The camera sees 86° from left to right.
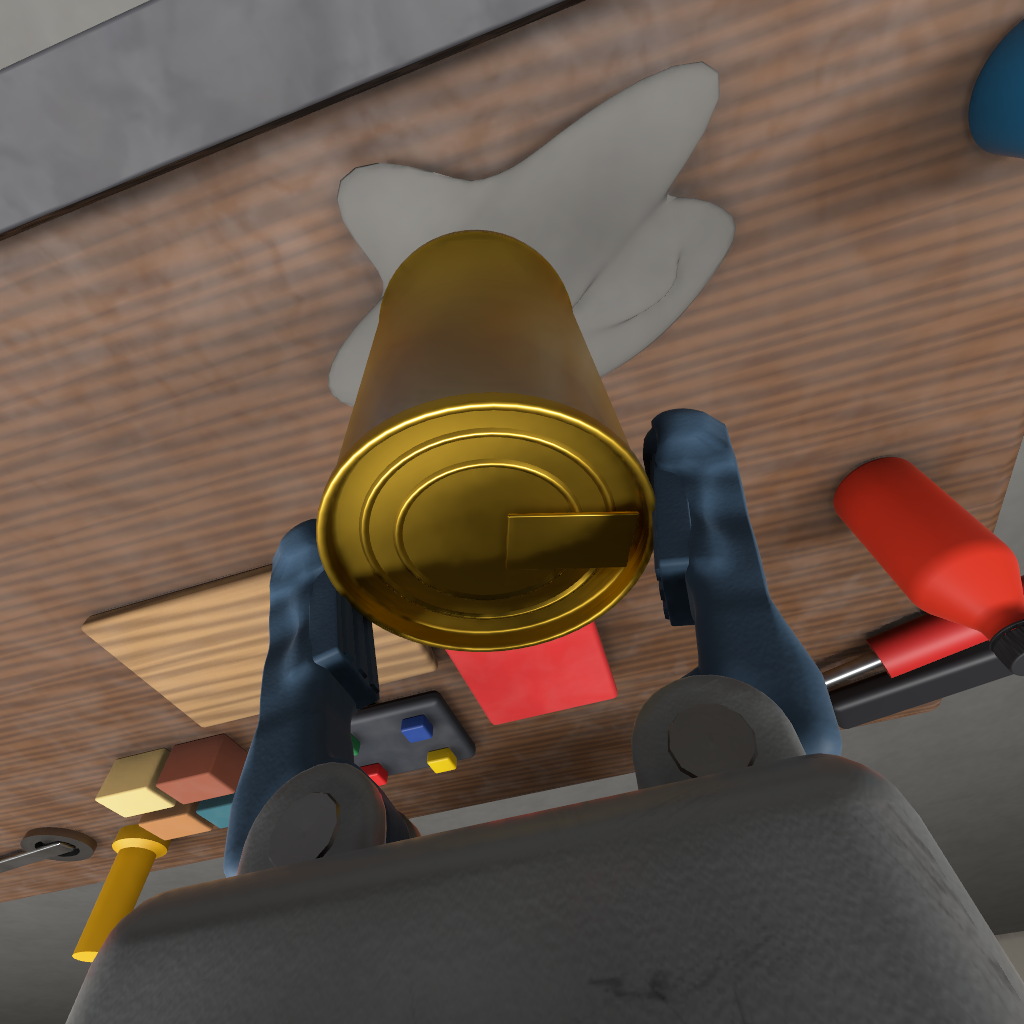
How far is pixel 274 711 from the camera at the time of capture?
87 millimetres

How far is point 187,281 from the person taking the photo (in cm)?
34.3

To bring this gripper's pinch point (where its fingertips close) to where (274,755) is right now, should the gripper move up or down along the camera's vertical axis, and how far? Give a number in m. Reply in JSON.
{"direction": "down", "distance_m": 0.037}

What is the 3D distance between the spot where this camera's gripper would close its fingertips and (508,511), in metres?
0.024

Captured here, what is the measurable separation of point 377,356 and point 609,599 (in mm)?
70

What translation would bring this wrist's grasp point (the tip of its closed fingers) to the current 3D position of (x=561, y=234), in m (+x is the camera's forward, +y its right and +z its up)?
(0.187, 0.031, 0.155)

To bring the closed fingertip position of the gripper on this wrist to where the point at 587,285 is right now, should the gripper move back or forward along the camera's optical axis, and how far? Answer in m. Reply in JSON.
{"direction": "forward", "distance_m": 0.210}

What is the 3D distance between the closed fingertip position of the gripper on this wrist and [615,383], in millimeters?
303

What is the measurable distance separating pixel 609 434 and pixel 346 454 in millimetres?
42

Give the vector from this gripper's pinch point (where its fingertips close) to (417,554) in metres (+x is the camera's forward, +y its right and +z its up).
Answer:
(-0.018, -0.015, -0.009)

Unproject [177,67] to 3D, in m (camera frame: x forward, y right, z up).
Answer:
(0.235, -0.143, 0.190)

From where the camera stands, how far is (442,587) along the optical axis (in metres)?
0.111

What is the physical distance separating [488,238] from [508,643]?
11.0 centimetres

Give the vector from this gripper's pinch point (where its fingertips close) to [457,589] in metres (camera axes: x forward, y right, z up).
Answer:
(-0.011, -0.008, -0.017)

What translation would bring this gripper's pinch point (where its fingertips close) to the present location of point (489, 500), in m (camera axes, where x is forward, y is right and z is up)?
(-0.025, -0.001, 0.001)

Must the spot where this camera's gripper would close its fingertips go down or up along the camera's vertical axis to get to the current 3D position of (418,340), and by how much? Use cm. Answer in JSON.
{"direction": "up", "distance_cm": 3.2}

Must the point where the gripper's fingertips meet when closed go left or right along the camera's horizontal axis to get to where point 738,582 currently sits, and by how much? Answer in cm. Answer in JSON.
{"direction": "right", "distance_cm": 3.6}

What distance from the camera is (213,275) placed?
1.120ft

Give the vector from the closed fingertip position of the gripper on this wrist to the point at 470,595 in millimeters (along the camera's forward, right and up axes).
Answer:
(-10, -5, -18)

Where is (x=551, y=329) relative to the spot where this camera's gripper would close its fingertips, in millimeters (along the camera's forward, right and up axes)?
(-10, 11, 36)
